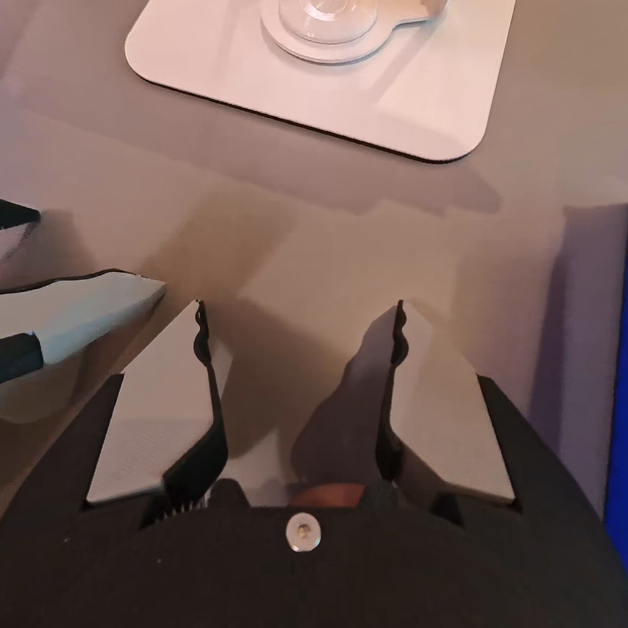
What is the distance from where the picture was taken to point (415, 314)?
0.392 ft

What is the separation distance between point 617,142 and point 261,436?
265 mm

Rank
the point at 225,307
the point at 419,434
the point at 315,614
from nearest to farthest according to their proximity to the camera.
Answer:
1. the point at 315,614
2. the point at 419,434
3. the point at 225,307

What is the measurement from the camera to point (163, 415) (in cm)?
7.2

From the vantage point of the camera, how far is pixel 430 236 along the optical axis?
16.7 centimetres

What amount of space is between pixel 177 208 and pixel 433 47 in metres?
0.190

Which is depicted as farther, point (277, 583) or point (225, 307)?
point (225, 307)

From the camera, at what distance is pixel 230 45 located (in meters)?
0.193

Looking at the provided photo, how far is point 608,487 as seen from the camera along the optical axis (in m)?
0.133

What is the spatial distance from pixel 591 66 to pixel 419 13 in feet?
0.380

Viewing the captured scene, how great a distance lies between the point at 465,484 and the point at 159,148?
0.211 m

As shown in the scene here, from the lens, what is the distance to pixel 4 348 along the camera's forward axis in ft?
0.264

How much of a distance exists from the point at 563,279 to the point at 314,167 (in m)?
0.148

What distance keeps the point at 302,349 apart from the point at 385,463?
0.079m

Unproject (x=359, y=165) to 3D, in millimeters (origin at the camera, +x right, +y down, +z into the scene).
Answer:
(26, -85, 178)

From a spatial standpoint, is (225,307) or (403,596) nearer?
(403,596)

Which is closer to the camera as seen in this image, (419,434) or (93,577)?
(93,577)

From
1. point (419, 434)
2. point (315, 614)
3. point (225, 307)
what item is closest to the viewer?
point (315, 614)

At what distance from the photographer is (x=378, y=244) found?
164 millimetres

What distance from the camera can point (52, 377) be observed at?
0.382ft

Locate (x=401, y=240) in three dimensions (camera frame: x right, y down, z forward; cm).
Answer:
(4.7, -3.9, 16.5)

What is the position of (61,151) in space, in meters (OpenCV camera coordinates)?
(-0.146, -0.093, 0.170)

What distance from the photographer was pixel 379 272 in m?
0.160
